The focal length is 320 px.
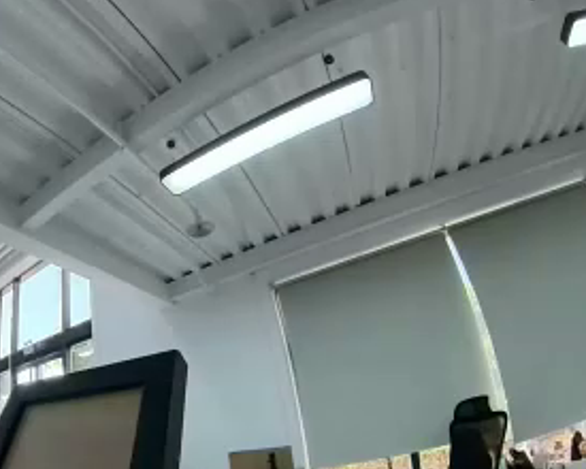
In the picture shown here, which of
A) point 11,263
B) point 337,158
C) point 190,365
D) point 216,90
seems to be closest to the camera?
point 216,90

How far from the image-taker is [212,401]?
2.73 m

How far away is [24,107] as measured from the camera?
1.28 m

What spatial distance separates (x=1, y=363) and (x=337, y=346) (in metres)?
5.75

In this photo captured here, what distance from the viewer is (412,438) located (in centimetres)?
246.1

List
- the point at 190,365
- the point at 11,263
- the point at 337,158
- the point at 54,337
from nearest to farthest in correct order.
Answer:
1. the point at 337,158
2. the point at 190,365
3. the point at 54,337
4. the point at 11,263

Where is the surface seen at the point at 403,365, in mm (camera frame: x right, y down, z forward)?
(993, 1025, 2757)

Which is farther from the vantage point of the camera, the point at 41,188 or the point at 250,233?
the point at 250,233

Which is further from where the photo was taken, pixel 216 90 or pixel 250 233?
pixel 250 233

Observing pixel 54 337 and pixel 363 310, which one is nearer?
pixel 363 310

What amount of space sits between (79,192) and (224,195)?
110.9 cm

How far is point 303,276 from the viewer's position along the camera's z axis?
327.2 cm

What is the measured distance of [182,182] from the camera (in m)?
1.72

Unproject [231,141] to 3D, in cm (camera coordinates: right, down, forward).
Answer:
(-27.6, -45.7, 163.0)

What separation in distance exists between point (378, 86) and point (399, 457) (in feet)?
8.63

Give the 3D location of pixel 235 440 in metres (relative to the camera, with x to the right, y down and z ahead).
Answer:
(-0.386, 1.823, 2.531)

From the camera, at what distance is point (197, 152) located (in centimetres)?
165.1

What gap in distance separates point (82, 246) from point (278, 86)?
1.75 metres

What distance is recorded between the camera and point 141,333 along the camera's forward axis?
3.20 metres

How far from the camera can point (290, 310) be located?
3.16 meters

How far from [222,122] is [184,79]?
380mm

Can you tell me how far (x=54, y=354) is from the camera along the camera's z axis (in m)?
3.67

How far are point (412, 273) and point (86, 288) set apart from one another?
4199 mm
